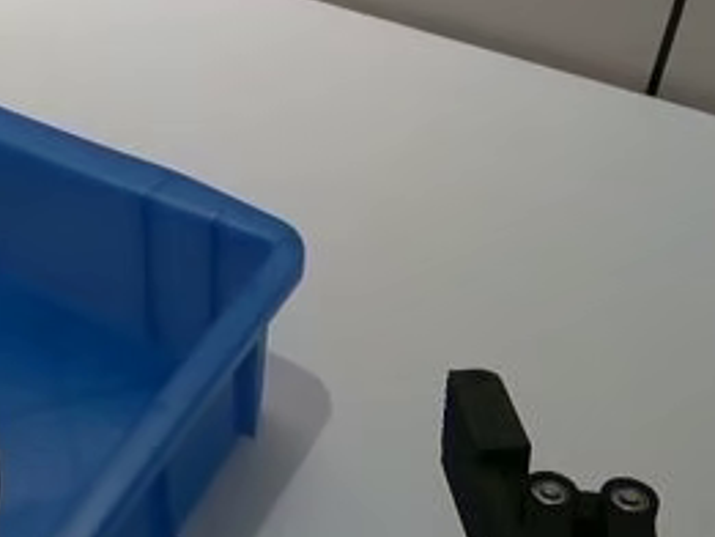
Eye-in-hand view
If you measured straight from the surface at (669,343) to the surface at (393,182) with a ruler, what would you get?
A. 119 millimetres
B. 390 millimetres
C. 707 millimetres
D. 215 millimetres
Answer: A
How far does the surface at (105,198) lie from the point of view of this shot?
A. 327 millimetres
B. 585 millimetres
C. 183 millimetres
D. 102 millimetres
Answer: A
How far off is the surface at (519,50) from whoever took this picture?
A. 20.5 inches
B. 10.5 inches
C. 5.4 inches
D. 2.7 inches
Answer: A
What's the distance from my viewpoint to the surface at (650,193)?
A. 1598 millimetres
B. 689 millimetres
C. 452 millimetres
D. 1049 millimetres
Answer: C
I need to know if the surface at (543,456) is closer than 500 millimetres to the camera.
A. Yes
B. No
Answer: A
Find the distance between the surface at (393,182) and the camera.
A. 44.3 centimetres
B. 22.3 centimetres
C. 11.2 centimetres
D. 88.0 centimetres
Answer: A
